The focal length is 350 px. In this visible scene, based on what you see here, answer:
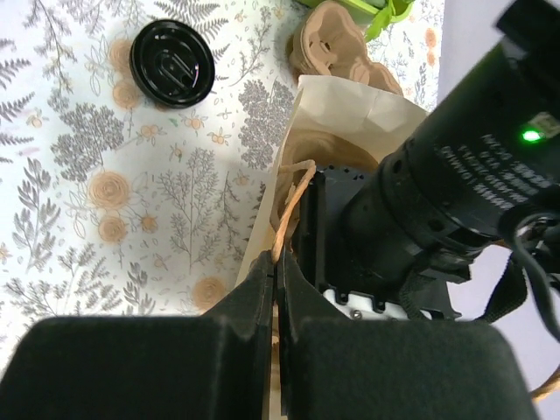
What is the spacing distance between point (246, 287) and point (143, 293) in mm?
333

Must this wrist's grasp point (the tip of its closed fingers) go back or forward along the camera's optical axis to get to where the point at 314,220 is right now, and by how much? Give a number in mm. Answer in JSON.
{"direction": "forward", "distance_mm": 42}

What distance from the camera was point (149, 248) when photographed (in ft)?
1.293

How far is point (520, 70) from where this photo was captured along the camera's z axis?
88 millimetres

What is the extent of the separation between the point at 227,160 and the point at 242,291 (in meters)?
0.365

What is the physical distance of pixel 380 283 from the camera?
16.6cm

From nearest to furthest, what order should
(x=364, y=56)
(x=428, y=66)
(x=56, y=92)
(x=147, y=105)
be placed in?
(x=56, y=92) < (x=147, y=105) < (x=364, y=56) < (x=428, y=66)

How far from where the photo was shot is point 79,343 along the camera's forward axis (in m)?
0.033

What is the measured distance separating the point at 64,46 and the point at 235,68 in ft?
0.629

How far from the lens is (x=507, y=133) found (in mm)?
100

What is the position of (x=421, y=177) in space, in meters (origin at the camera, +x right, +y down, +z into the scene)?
(0.053, -0.014, 0.130)

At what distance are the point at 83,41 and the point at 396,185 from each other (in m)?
0.364

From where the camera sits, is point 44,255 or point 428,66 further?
point 428,66

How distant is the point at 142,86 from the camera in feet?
1.181

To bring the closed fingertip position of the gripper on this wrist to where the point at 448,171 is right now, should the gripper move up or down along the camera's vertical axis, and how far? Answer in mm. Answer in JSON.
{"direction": "up", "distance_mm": 34}

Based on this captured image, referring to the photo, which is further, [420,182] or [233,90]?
[233,90]

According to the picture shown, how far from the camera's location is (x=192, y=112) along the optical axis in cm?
41.7

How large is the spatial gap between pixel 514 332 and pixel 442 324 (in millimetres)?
708

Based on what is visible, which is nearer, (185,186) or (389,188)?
(389,188)

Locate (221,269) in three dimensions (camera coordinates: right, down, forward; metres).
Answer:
(-0.076, 0.073, 0.447)

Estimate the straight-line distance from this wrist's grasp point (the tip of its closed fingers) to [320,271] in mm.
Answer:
27

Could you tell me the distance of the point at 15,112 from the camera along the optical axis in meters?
0.319

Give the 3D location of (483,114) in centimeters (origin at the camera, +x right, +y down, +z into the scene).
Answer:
(6.2, -3.1, 10.5)

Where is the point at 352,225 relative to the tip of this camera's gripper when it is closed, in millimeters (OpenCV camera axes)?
(37, -13, 20)

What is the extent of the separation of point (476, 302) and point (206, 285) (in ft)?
1.690

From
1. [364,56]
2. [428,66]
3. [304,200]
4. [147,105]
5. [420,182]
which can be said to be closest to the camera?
[420,182]

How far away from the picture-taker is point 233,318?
0.078m
